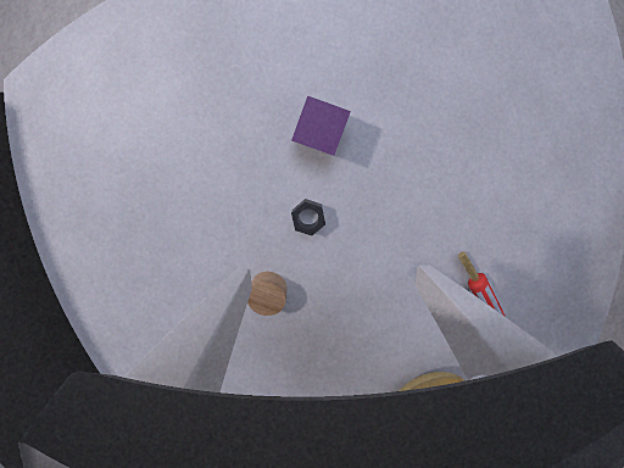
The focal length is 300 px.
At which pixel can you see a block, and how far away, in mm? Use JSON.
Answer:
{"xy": [321, 126], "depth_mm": 199}

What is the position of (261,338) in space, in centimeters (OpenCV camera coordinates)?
(-5.3, 11.0, 29.4)

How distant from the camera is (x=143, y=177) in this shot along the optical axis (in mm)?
240

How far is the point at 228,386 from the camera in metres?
0.320

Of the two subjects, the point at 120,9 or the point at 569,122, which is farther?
the point at 569,122

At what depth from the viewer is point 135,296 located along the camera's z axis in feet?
0.920

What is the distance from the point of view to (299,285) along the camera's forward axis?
27.4 centimetres

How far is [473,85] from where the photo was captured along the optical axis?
0.215 metres

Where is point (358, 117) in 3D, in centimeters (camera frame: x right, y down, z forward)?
(3.8, -9.5, 22.7)

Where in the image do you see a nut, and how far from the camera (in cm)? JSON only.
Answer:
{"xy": [304, 226], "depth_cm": 24.8}

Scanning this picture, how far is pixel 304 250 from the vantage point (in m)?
0.263

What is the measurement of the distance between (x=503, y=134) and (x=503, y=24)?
11.5 cm

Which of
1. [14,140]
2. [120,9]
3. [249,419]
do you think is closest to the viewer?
[249,419]

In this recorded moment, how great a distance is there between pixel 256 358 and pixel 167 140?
0.242m

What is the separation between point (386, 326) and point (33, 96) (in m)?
0.481

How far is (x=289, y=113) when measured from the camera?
22.6cm

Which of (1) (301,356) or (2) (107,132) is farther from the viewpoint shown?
(1) (301,356)

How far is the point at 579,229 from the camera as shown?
0.847 ft

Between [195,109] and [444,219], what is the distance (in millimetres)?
243

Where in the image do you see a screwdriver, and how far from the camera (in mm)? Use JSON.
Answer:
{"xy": [480, 284], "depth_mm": 254}

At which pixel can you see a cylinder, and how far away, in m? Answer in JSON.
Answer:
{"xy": [267, 294], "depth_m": 0.253}
